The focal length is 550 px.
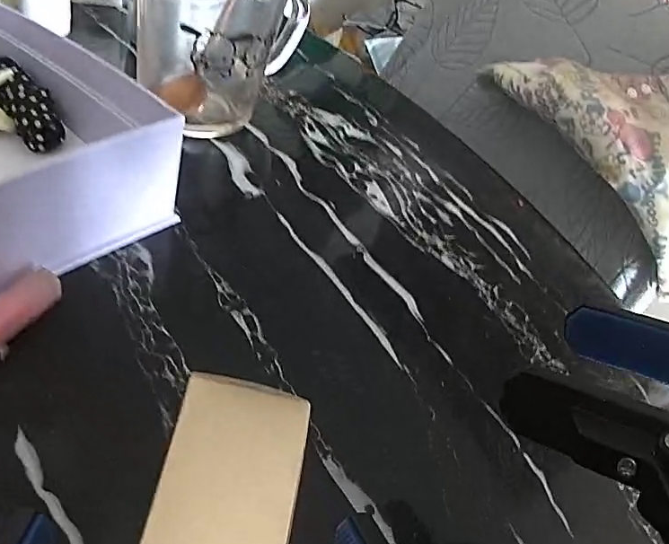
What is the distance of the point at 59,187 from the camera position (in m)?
0.185

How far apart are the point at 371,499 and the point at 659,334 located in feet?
0.378

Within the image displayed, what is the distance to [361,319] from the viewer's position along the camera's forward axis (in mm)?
247

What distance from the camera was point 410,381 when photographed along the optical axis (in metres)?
0.231

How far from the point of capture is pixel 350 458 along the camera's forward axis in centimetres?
19.5

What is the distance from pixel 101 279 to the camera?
0.217 metres

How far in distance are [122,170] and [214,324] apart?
2.88 inches

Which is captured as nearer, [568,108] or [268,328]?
[268,328]

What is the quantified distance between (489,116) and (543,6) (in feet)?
0.508

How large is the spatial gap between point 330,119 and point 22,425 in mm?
288

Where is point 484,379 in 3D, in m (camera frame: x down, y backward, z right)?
(0.046, -0.248, 0.071)

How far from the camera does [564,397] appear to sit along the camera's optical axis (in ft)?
0.397

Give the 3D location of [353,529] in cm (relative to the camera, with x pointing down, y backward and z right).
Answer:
(5.1, -10.3, 0.6)

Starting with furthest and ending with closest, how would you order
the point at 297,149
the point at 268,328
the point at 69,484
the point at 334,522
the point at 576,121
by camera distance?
the point at 576,121, the point at 297,149, the point at 268,328, the point at 334,522, the point at 69,484

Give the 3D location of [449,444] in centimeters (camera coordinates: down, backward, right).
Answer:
(6.7, -21.5, 4.9)

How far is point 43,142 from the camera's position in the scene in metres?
0.251

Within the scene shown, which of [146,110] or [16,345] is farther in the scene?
[146,110]

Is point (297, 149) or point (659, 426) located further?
point (297, 149)

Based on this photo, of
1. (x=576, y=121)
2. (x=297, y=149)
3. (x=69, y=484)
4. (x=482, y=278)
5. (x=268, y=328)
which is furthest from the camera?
(x=576, y=121)

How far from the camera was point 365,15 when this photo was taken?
199.1cm

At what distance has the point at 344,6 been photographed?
218.5 cm

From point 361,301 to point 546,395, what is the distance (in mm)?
138

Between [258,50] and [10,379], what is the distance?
211 millimetres
